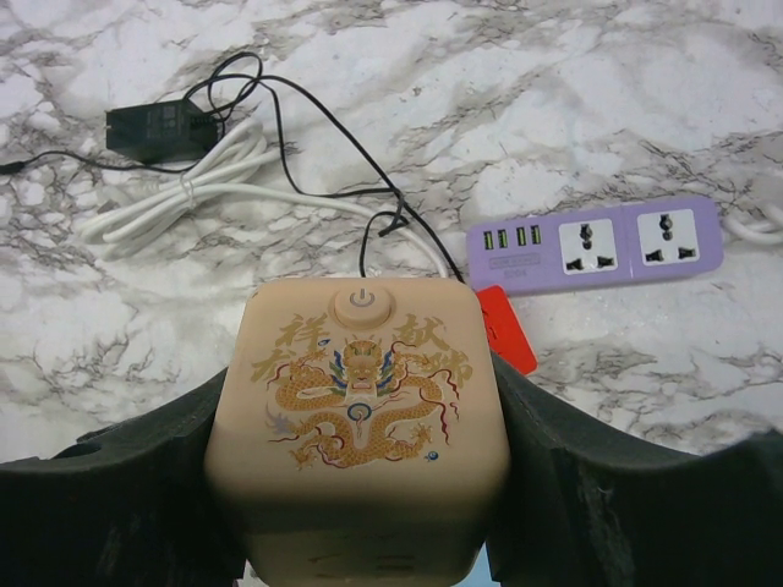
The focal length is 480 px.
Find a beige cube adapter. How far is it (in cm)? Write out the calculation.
Location: (357, 459)
Endpoints: (212, 432), (504, 432)
Apparent size = 504 - 212 = 292 px
Real size ~ 5.5 cm
Depth = focal length * real size / apparent size = 480 * 5.5 / 292 = 9.0 cm
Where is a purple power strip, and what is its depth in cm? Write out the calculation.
Location: (664, 239)
Endpoints: (469, 262), (721, 233)
Apparent size = sqrt((721 - 469)**2 + (262 - 233)**2) = 254 px
Real size ~ 16.9 cm
Depth = focal length * real size / apparent size = 480 * 16.9 / 254 = 31.9 cm
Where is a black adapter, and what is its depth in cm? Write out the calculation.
Location: (173, 131)
Endpoints: (107, 140), (217, 125)
Apparent size = sqrt((217 - 107)**2 + (140 - 125)**2) = 111 px
Real size ~ 8.5 cm
Depth = focal length * real size / apparent size = 480 * 8.5 / 111 = 36.8 cm
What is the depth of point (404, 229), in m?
0.368
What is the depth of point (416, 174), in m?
0.369
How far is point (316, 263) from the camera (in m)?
0.379
